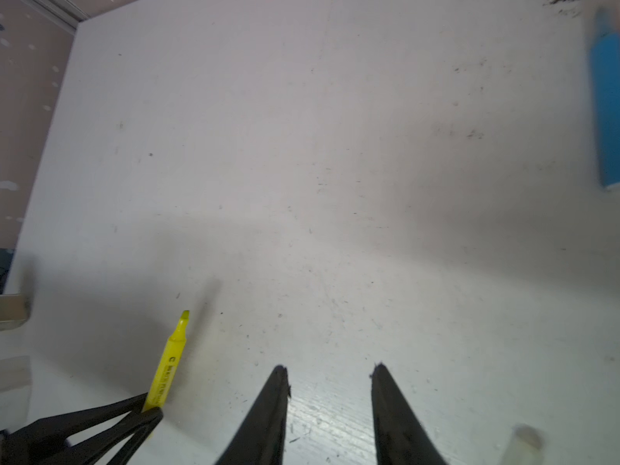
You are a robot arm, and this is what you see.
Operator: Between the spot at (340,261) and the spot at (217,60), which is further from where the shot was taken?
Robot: the spot at (217,60)
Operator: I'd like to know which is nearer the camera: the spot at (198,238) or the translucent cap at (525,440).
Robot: the translucent cap at (525,440)
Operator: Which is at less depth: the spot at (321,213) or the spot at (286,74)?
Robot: the spot at (321,213)
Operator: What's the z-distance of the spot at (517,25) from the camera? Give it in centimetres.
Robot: 19.0 centimetres
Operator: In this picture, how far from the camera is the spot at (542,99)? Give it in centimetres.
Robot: 17.6 centimetres
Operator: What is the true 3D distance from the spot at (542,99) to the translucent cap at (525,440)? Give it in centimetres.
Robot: 21.6 centimetres
